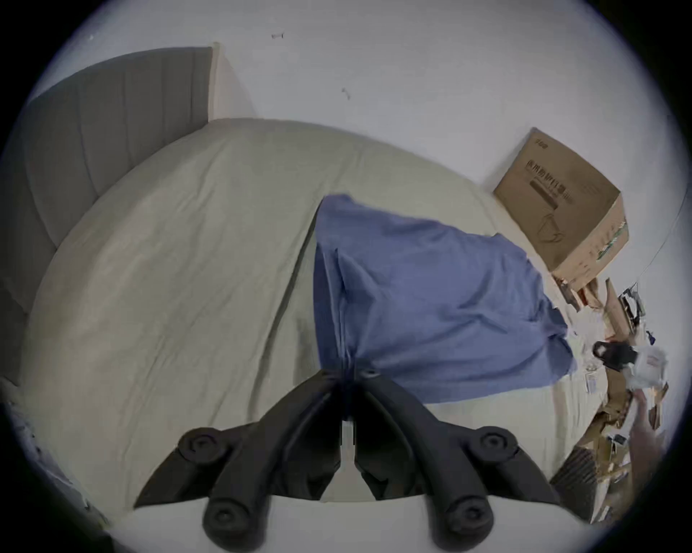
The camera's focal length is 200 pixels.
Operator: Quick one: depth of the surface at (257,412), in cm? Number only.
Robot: 15.6
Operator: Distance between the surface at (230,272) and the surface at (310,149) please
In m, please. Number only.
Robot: 0.537
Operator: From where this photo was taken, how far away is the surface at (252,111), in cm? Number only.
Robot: 63.8
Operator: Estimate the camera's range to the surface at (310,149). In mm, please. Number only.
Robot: 582
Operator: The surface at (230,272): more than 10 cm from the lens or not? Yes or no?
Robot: yes
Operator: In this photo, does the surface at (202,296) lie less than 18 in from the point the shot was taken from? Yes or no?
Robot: yes
